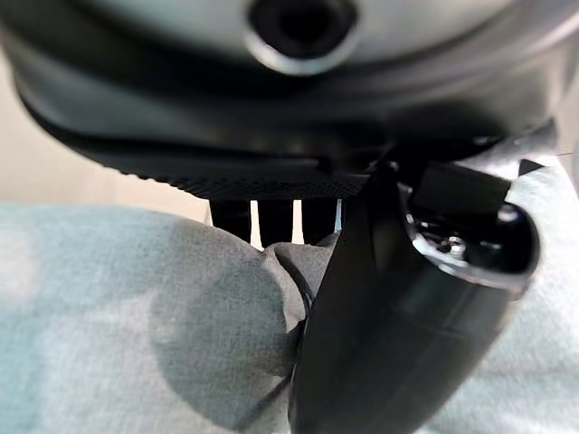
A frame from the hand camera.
[INFO] lens-to-point at (137, 290) distance: 0.10 m
[INFO] viewer distance to the point at (207, 387): 0.09 m
[INFO] the point at (527, 391) compared to the point at (493, 92), nearer: The point at (493, 92)
[INFO] the point at (528, 324) distance from lens: 0.10 m
[INFO] depth order the point at (37, 400) vs the point at (485, 367) - farther: The point at (485, 367)
